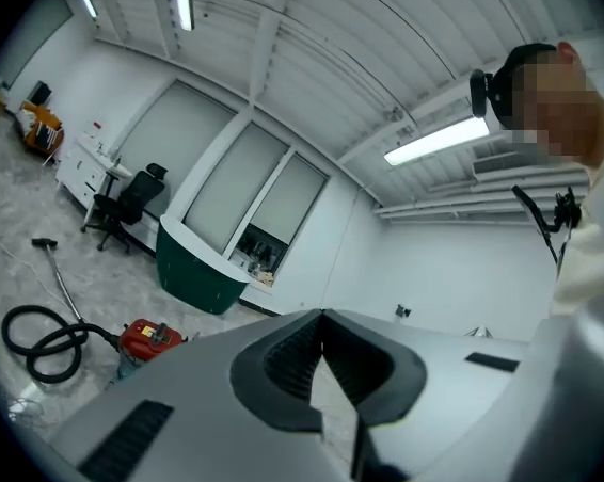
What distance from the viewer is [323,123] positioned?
6.607 feet

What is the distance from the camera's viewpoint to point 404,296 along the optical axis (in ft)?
6.609

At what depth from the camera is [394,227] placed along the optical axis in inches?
111.18

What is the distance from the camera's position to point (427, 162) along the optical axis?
1.629 m

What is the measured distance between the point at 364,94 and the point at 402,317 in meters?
2.854

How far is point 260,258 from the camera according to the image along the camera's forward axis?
8.487 ft

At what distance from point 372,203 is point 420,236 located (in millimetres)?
1130

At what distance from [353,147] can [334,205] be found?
1010 mm

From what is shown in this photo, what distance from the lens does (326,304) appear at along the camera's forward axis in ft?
8.998

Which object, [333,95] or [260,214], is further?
[260,214]

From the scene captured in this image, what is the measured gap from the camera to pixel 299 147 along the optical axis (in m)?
2.455

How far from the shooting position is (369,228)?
9.653 ft

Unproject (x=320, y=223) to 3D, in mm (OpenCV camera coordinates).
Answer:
(307, -292, 2643)

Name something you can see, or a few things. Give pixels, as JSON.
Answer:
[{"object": "vacuum cleaner", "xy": [147, 339]}]

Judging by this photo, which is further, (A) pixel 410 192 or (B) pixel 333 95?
(A) pixel 410 192

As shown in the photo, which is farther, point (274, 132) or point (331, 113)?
point (274, 132)

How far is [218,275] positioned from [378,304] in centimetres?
230.8

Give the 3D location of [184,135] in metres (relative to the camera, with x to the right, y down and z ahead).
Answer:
(-1.893, -1.608, 1.977)
